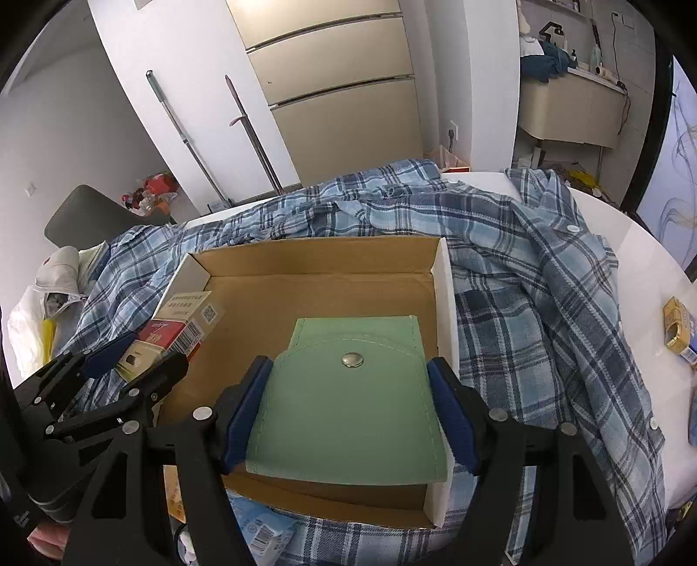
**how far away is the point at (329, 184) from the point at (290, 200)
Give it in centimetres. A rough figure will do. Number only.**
5

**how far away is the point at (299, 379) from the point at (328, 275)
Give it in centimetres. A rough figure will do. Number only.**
13

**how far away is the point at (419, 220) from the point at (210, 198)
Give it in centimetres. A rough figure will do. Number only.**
178

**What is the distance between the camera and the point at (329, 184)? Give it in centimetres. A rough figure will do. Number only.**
31

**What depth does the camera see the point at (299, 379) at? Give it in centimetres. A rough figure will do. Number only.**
11

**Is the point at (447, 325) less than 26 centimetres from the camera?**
yes

